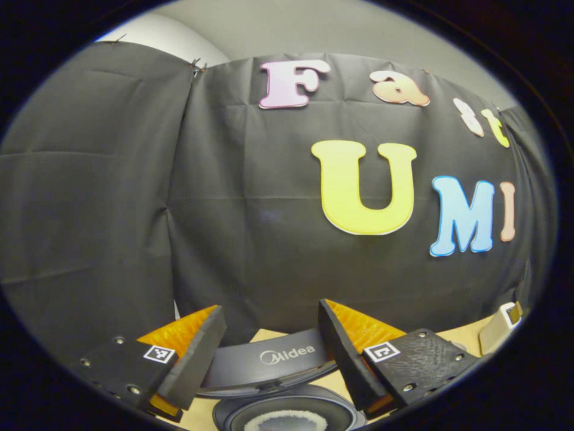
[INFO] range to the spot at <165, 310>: 55 centimetres.
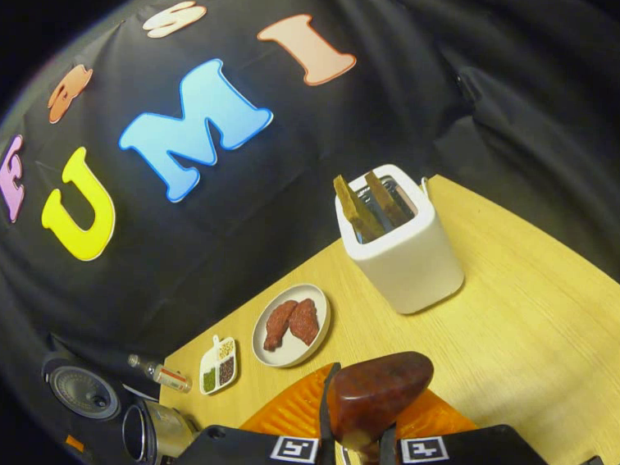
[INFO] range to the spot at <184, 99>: 56 centimetres.
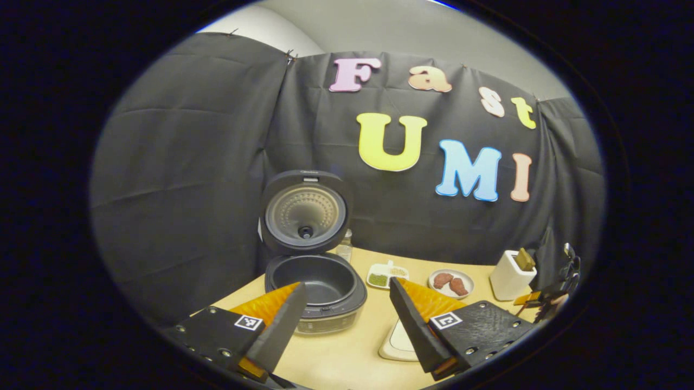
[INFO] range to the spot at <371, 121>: 80 centimetres.
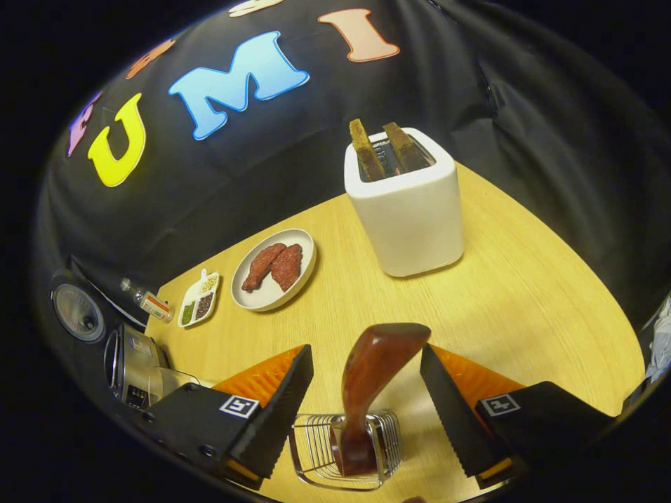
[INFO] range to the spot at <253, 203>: 66 centimetres.
